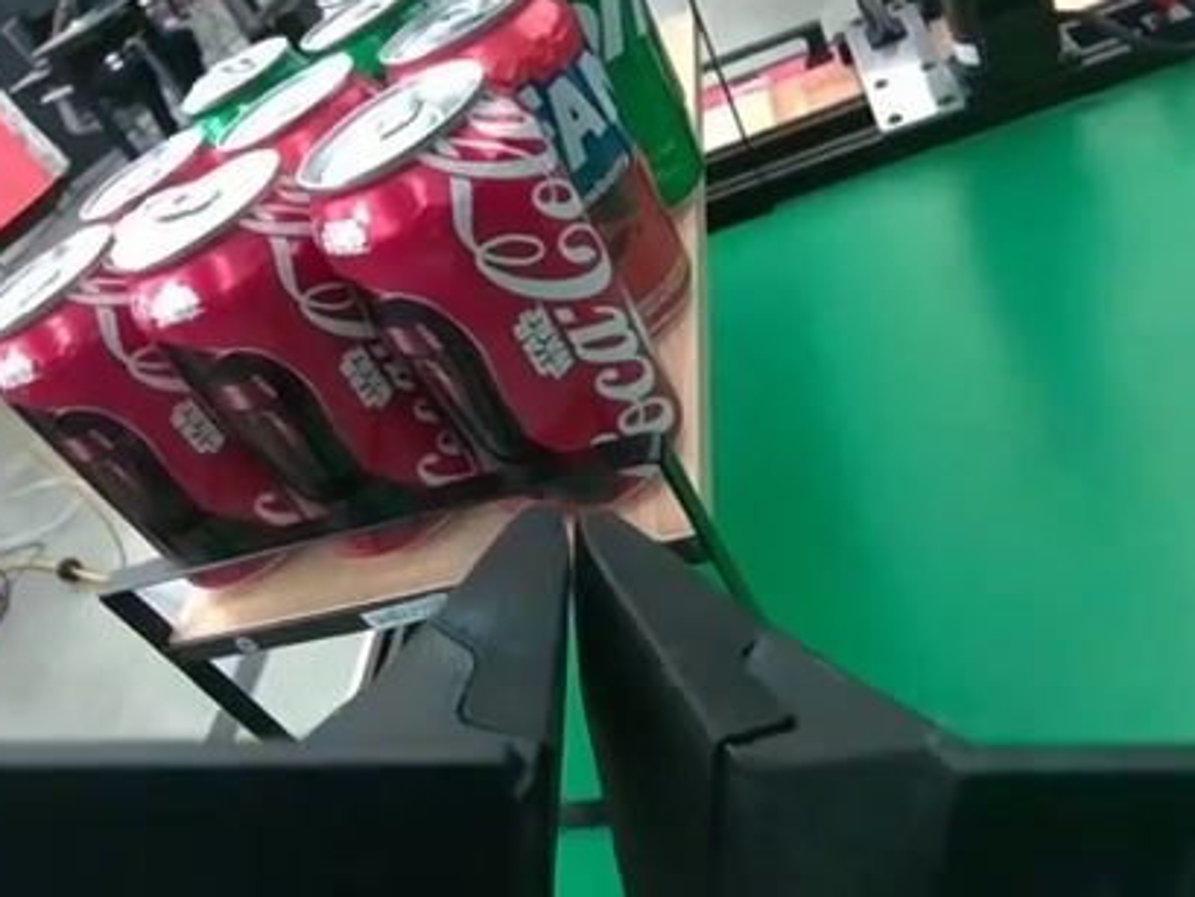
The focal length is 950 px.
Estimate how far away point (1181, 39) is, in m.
0.523
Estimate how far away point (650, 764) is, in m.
0.074
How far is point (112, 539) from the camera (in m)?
2.572
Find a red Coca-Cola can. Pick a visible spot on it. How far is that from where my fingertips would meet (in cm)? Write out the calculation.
Where the fingertips would meet: at (569, 545), depth ≈ 11.0 cm
Red Coca-Cola can: at (80, 372), depth ≈ 27.6 cm
Forward = object depth - fingertip depth = 27.6 - 11.0 = 16.6 cm
Right of the fingertips ≈ -12.7 cm
Down from the fingertips ≈ -2.1 cm
Total distance = √(forward² + right² + down²) = √(16.6² + (-12.7)² + (-2.1)²) = 21.0 cm
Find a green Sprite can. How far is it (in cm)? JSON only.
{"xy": [276, 54], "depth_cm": 38.3}
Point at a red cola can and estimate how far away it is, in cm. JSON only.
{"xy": [504, 24], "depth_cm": 27.0}
